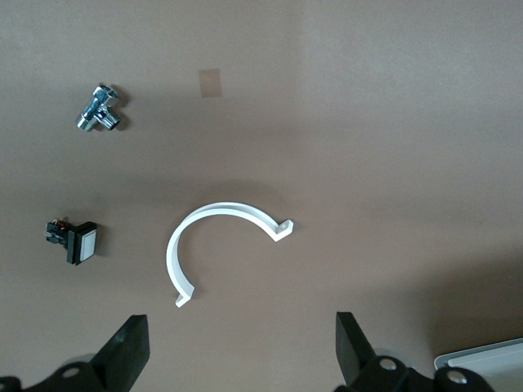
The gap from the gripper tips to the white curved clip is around nine inches.
